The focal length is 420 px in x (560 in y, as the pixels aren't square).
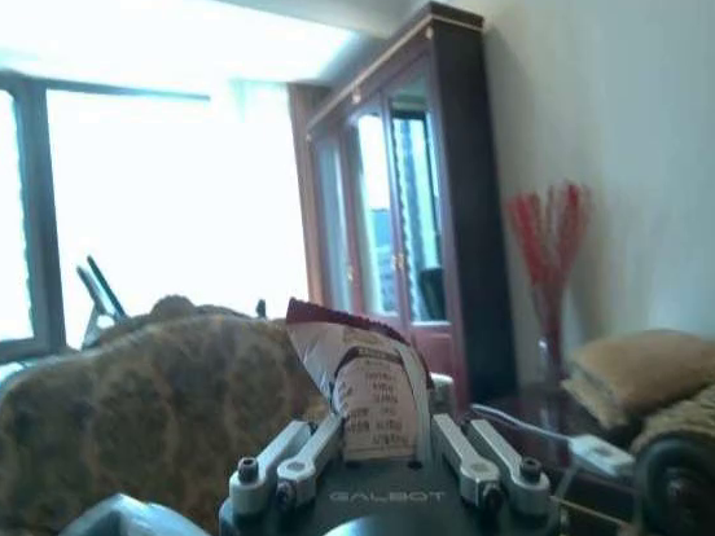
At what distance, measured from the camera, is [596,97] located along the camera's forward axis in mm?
1984

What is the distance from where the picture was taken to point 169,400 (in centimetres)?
122.2

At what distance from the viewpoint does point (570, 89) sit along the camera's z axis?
208.1 cm

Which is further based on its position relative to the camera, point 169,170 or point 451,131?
point 169,170

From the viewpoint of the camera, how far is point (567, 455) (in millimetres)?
1364

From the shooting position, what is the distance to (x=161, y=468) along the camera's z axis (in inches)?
45.93

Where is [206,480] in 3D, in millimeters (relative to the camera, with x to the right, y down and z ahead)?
(-442, 467, 1217)

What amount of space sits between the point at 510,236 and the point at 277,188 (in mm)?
1946

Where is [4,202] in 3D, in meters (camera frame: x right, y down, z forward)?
(-2.269, -0.315, 2.663)

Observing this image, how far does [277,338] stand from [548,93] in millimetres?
1688

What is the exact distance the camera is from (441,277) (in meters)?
2.38

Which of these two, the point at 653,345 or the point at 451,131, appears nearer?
the point at 653,345

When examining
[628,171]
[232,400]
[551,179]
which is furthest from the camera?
[551,179]

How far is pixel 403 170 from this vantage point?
8.445 ft

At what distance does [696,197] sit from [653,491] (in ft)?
3.59

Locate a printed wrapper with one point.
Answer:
[369, 402]

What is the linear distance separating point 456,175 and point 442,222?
0.668ft

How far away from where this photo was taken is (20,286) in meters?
2.68
